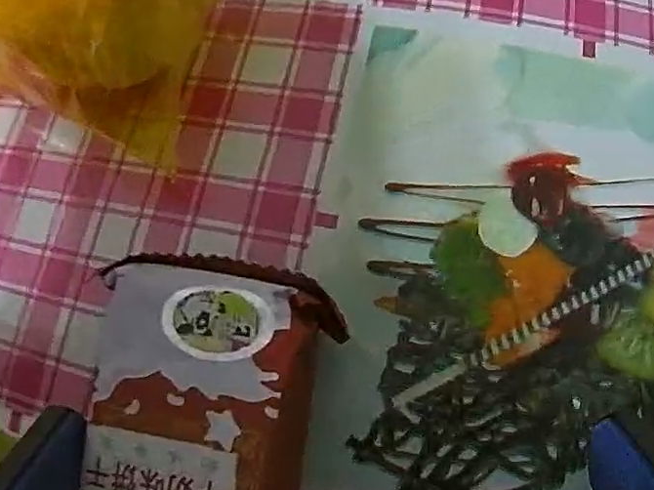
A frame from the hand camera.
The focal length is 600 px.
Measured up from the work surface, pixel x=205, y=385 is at 3 centimetres.
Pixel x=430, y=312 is 0 centimetres above the work surface.
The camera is 13 centimetres above the work surface.
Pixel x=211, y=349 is 3 centimetres above the work surface.
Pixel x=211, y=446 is 3 centimetres above the work surface.
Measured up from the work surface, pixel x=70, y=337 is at 0 centimetres.
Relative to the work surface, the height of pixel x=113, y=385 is 3 centimetres.
